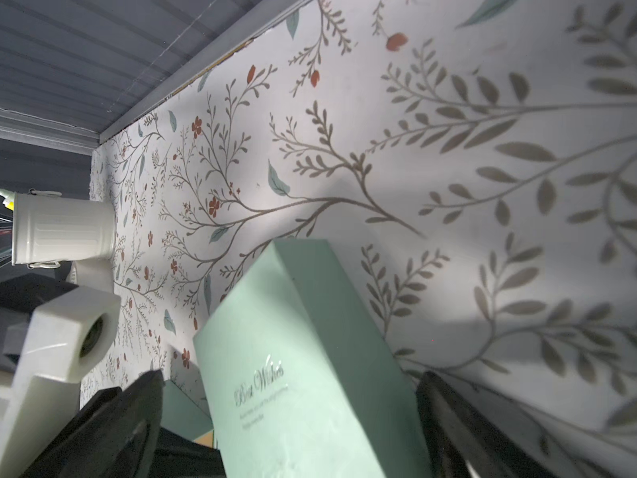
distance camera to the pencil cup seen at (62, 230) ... 34.0 cm
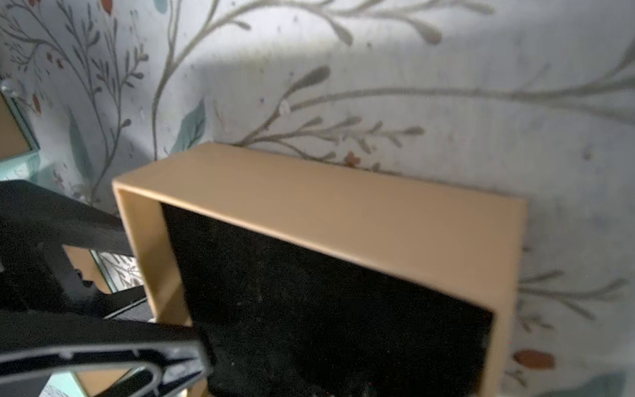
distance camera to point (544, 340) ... 7.3 cm
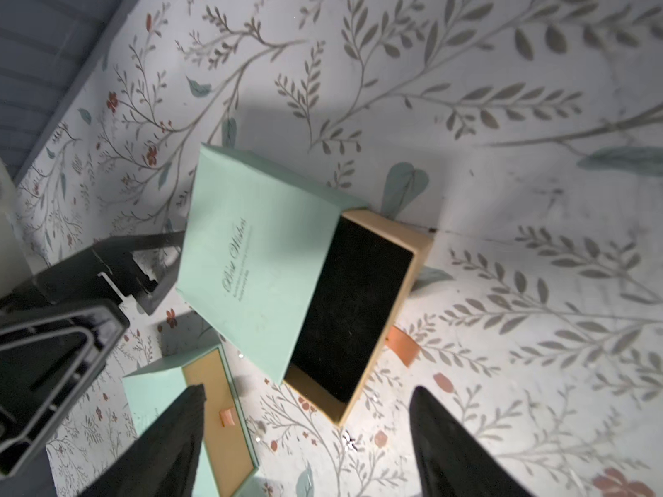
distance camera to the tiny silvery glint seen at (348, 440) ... 16.7 cm
